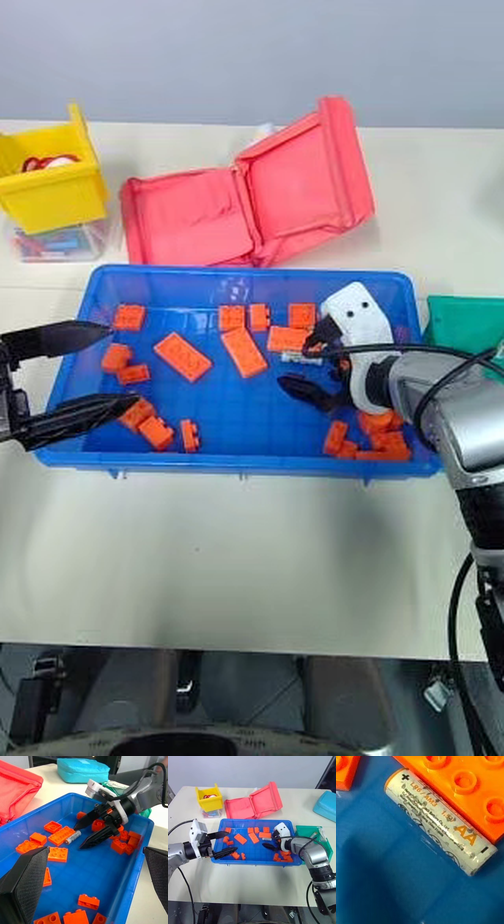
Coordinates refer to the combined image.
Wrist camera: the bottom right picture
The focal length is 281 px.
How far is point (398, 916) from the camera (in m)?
0.10
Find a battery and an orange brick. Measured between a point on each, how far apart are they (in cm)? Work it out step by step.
Battery: pixel (440, 821), depth ≈ 10.2 cm
Orange brick: pixel (468, 778), depth ≈ 10.9 cm
Difference in the image plane ≈ 2.1 cm
Depth difference = 10.9 - 10.2 = 0.7 cm
Distance = √(difference in the image plane² + depth difference²) = √(2.1² + 0.7²) = 2.2 cm
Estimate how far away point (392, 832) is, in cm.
11.5
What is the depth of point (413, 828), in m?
0.11
